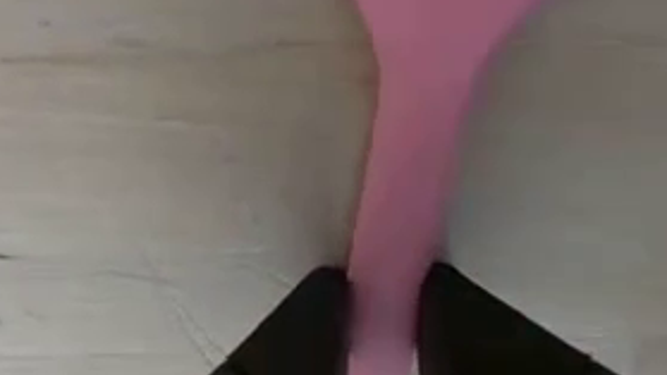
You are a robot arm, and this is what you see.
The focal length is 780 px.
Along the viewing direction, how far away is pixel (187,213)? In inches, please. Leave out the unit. 4
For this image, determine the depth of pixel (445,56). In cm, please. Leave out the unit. 9
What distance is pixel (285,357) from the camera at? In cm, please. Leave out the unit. 8
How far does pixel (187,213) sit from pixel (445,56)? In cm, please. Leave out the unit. 4
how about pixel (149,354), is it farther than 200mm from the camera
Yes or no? No
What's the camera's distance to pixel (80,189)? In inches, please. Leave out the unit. 4
